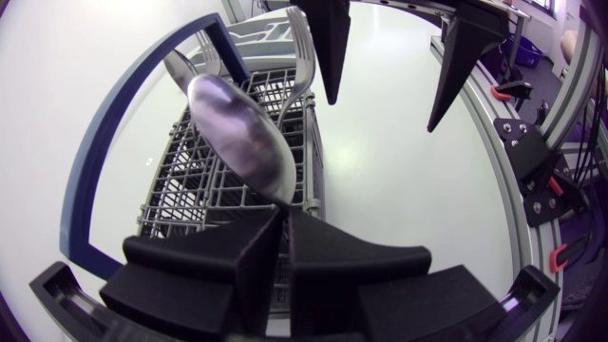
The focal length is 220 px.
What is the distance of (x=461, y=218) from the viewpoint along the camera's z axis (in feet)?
0.625

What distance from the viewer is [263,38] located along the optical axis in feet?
1.596

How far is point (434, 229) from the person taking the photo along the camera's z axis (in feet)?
0.640

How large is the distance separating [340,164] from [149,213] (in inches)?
8.90

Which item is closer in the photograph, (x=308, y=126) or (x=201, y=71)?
(x=308, y=126)

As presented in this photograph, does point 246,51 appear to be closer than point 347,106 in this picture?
No

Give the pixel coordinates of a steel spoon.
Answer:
(241, 138)

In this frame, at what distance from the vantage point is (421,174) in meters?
0.238

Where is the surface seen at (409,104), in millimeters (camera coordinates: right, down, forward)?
(187, -83, 310)

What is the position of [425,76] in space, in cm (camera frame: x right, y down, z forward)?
(25.1, -15.2, 34.2)

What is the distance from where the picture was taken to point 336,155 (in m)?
0.286

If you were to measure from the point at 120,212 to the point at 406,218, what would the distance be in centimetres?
49.7

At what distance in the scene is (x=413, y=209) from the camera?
21.6 centimetres

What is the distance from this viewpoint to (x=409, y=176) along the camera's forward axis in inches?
9.51

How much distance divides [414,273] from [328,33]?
0.134 metres

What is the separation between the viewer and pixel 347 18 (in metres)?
0.142

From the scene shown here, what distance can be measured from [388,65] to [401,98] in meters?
0.108

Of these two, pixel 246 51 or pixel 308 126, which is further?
pixel 246 51
